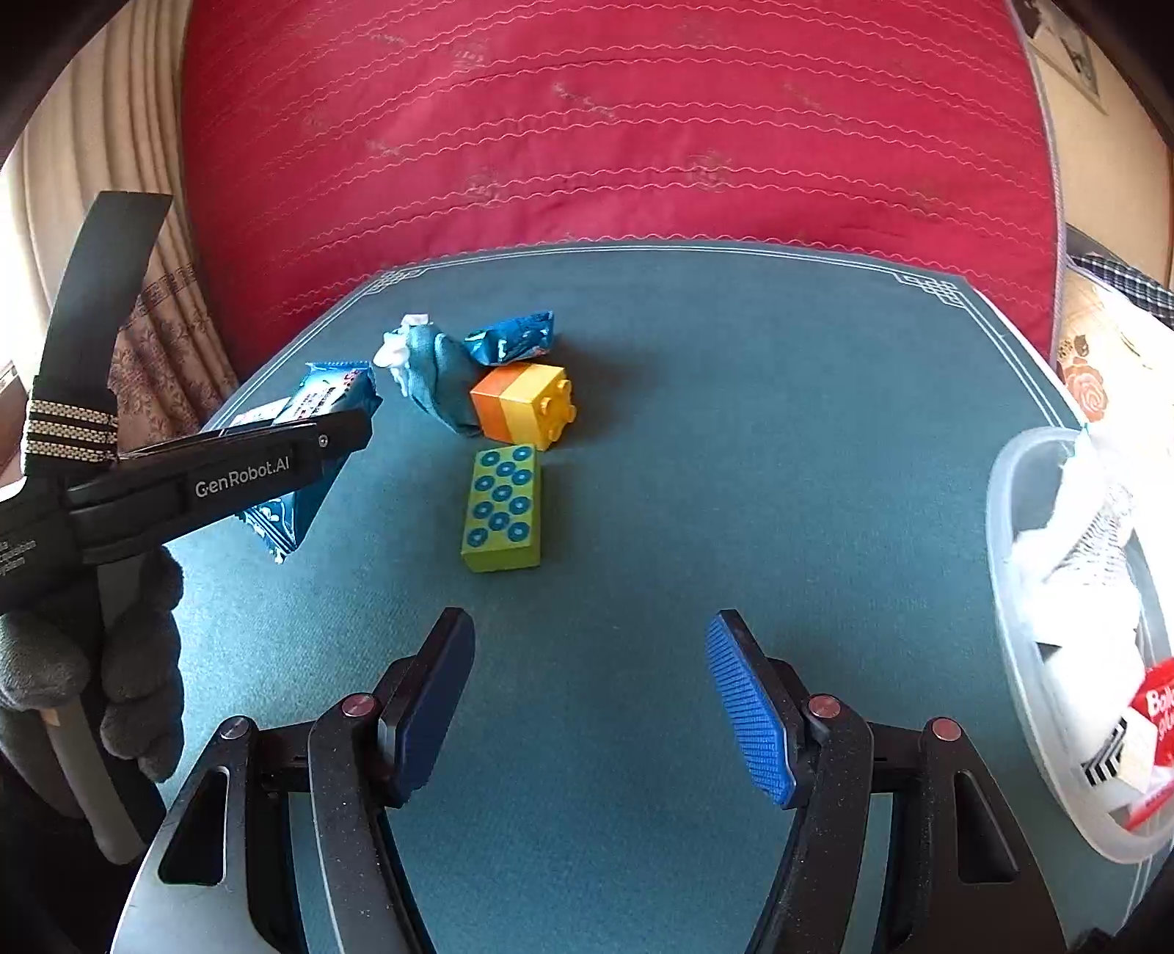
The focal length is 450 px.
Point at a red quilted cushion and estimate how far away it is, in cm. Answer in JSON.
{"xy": [588, 132], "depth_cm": 46.2}
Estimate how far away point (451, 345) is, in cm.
22.0
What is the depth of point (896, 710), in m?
0.114
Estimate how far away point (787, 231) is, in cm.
47.5
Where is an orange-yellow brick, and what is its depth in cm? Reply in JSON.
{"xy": [525, 400], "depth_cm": 20.6}
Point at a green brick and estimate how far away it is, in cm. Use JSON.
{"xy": [503, 506], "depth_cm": 18.4}
